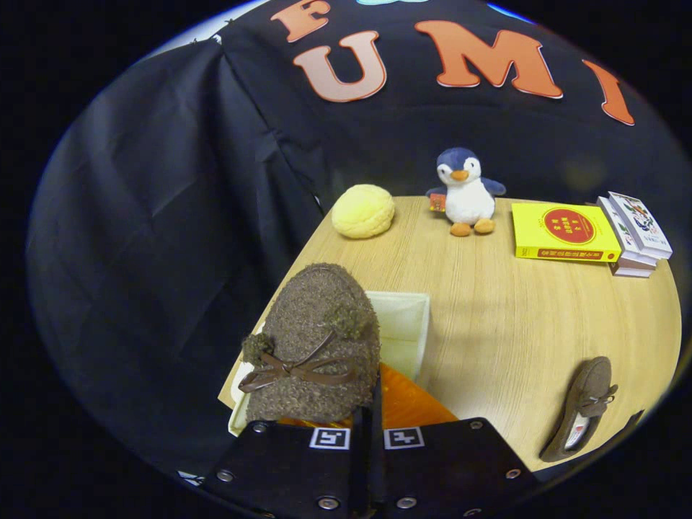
Query: How far apart, point to point, are the plush penguin at pixel 465,192 and the worktop at pixel 510,332? Roughly is fine. Write numbers in words.
Result: Thirty-four centimetres
Query: Check whether the plush penguin at pixel 465,192 lies at a greater depth than the yellow round cushion at pixel 362,210. Answer yes or no.
Result: No
Query: Is the worktop at pixel 510,332 at less than 18 centimetres from the camera? Answer yes or no.
Result: No
